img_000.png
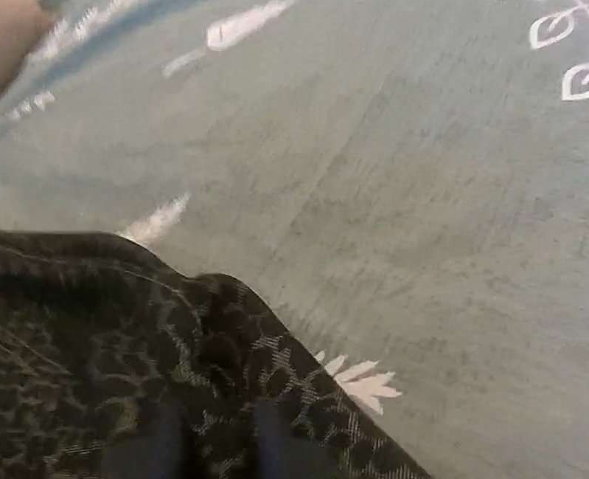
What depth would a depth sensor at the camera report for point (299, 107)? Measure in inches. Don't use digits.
Nine inches

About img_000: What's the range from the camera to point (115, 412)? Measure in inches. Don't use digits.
Six inches

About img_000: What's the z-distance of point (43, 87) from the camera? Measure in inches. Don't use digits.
Fifteen inches

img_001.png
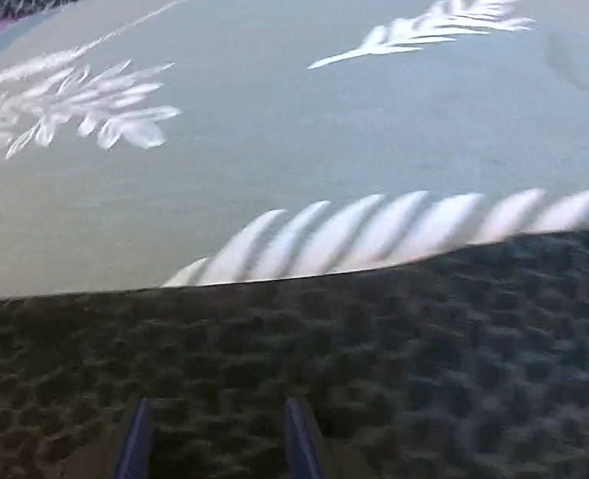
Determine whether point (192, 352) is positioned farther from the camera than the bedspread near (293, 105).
No

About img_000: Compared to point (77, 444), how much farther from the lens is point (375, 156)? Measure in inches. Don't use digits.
Two inches

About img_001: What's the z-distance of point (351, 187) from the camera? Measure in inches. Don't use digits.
Eight inches

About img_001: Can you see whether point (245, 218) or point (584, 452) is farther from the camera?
Point (245, 218)

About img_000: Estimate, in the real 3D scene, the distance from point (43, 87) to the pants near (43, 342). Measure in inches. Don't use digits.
Thirteen inches

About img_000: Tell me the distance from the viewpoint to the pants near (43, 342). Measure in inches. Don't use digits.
Seven inches

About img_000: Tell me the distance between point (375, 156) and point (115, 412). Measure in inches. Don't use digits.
Six inches

